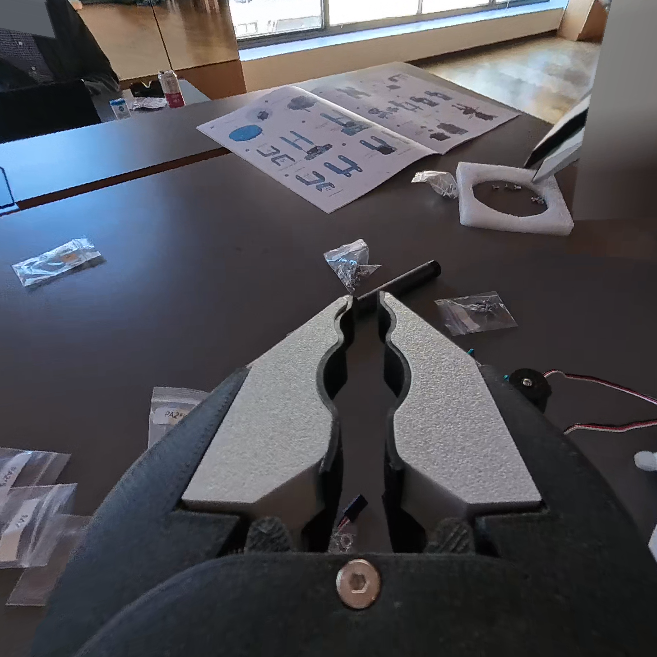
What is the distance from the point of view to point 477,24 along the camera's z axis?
398.4 cm

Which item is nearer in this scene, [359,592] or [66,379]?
[359,592]

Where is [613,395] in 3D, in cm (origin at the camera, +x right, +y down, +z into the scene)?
(21.2, 5.1, 24.4)

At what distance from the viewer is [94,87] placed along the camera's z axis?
1.678 meters

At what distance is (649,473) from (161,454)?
11.09 inches

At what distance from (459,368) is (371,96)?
2.169 feet

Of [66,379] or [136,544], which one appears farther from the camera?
[66,379]

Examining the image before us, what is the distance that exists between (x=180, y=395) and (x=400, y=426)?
8.02 inches

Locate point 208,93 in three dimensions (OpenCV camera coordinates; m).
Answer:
(-0.831, -1.681, 2.752)

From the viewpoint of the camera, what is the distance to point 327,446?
0.075 metres

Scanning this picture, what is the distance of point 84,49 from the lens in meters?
1.686

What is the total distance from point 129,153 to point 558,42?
20.379 ft

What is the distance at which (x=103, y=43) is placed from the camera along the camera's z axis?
7.601ft

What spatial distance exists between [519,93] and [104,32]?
134.34 inches

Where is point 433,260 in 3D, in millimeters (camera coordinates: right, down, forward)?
(107, -66, 348)

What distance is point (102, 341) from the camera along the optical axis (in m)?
0.304

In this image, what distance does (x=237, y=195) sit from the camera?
432mm

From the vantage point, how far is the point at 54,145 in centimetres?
51.6

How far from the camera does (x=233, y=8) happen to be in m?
3.088

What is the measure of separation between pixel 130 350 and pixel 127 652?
281mm
